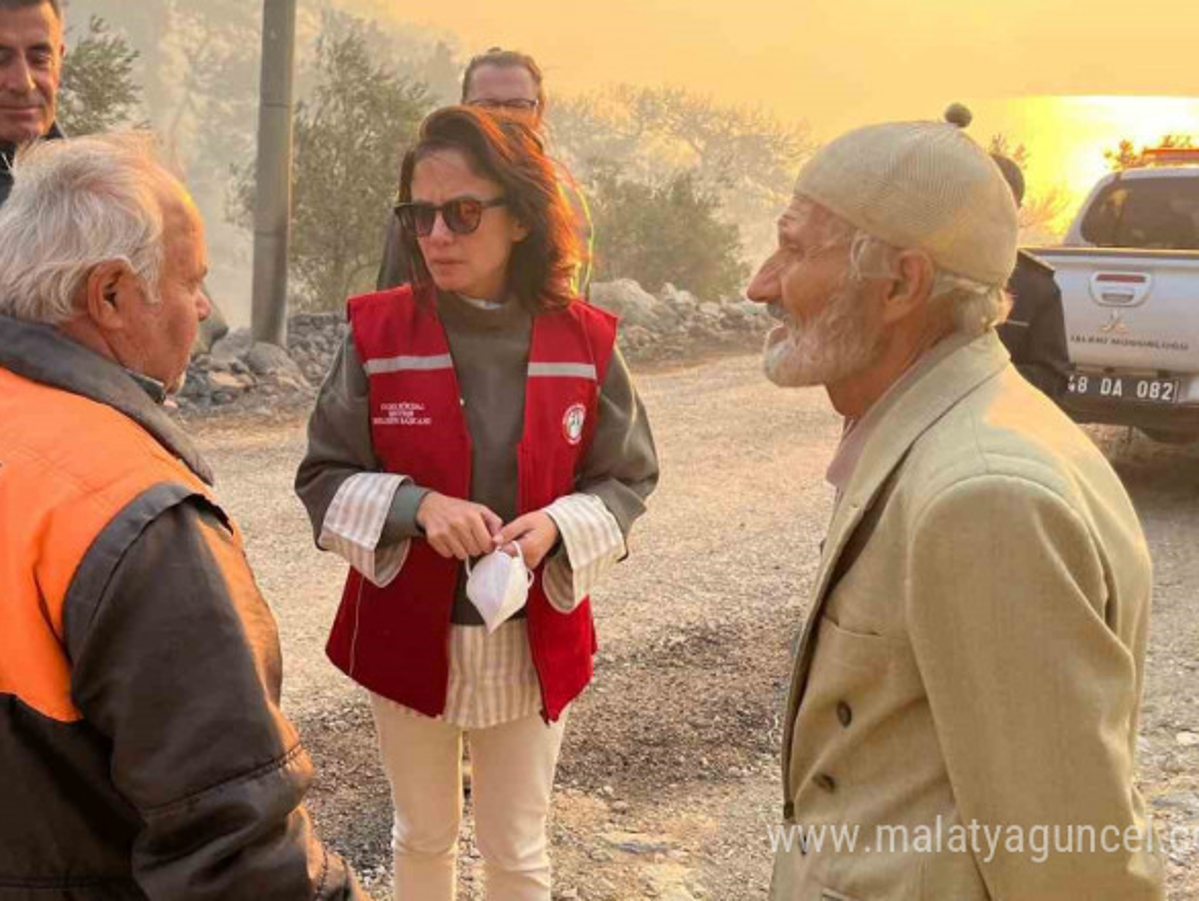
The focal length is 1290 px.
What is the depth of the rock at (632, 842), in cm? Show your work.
Edges: (604, 842), (671, 845)
Real size ≈ 22.1 cm
Apparent size = √((671 − 604)² + (845 − 842)²) = 67 px
Depth = focal length × real size ÷ apparent size = 1290 × 22.1 ÷ 67 = 425.5 cm
